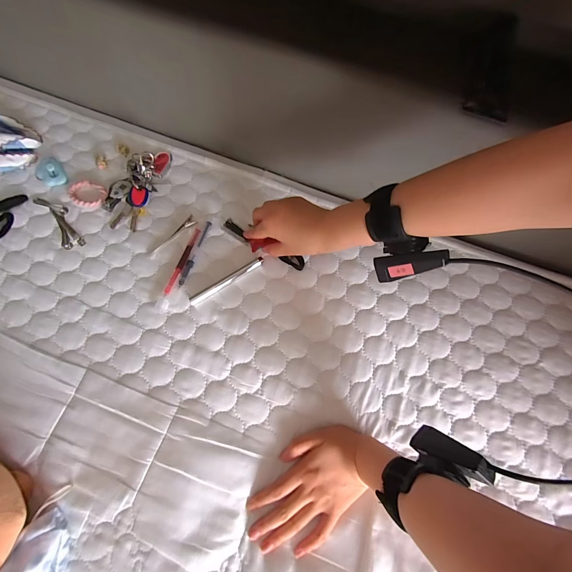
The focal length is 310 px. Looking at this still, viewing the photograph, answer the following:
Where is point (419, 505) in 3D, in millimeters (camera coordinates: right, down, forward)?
(104, 172, 239)

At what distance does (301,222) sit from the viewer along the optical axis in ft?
1.155

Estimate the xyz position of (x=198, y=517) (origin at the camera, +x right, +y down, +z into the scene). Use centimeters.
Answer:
(-9.9, 26.0, 34.5)

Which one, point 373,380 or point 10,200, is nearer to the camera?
point 373,380

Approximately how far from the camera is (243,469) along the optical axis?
362 mm

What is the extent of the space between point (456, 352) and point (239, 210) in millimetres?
369

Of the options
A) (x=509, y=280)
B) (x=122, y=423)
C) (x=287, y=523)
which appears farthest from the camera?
(x=509, y=280)

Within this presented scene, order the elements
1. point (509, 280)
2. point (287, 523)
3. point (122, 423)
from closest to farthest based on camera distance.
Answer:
point (287, 523), point (122, 423), point (509, 280)

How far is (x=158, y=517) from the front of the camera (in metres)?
0.343

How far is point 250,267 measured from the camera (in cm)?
44.0

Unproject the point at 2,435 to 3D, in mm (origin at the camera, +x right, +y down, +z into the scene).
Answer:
(-346, 183, 373)

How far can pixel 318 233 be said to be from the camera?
0.346 meters

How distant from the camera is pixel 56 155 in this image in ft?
1.629

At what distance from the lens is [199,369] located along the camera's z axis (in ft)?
1.314

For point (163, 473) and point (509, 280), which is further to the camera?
point (509, 280)

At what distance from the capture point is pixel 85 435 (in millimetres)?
375

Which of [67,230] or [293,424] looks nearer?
[293,424]

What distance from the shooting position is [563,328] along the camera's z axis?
1.337ft

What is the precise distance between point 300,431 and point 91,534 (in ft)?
0.844

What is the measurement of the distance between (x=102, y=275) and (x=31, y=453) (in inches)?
9.11

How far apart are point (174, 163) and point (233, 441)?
42.3 centimetres

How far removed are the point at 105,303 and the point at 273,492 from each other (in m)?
0.327

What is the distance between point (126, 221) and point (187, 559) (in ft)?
1.426
